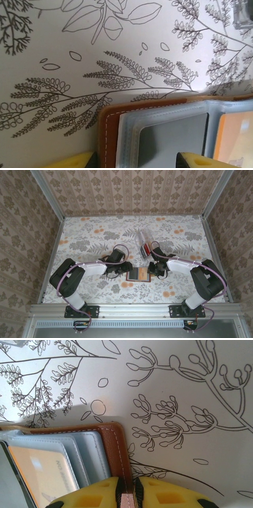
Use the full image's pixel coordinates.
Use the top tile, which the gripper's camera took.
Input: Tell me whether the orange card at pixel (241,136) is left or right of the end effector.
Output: right
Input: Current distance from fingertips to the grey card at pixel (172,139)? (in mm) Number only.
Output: 25
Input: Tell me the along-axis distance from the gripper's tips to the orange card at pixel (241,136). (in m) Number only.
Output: 0.044
